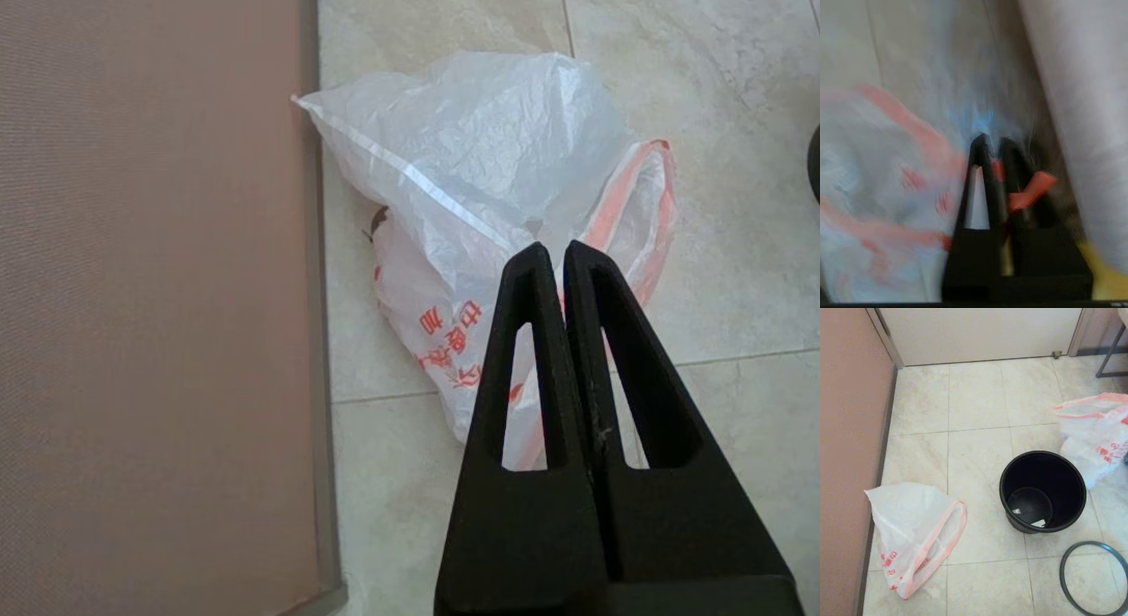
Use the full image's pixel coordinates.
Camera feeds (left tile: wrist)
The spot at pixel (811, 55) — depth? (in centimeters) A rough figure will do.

The camera is 76 cm from the spot at pixel (811, 55).

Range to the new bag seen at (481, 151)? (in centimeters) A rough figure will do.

Approximately 57 cm.

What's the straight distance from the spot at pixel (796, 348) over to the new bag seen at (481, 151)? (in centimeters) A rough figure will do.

I'd say 39 cm.

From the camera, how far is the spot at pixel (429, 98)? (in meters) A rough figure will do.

About 0.59 m.

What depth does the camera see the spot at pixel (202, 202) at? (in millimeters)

476 mm, roughly.

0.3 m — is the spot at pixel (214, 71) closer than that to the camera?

no

